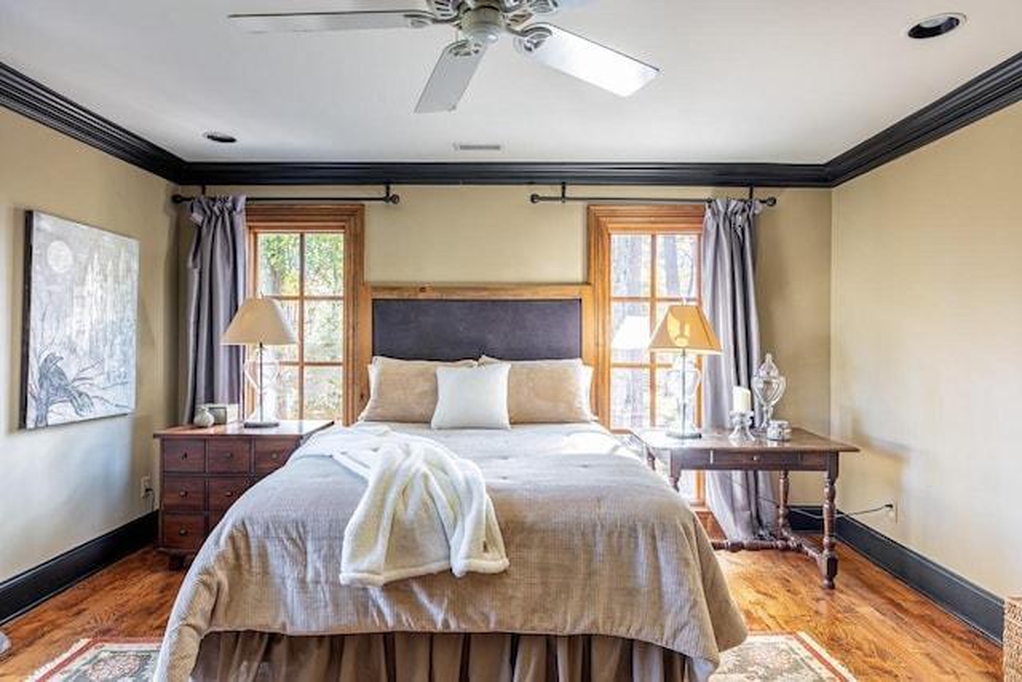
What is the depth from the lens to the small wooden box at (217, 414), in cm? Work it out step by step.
Edge pixels: (198, 408), (239, 408)
Real size parallel to the image plane ≈ 24.9 cm
Apparent size = 239 − 198 = 41 px
Focal length ≈ 620 px
Depth = focal length × real size / apparent size = 620 × 24.9 / 41 = 376.5 cm
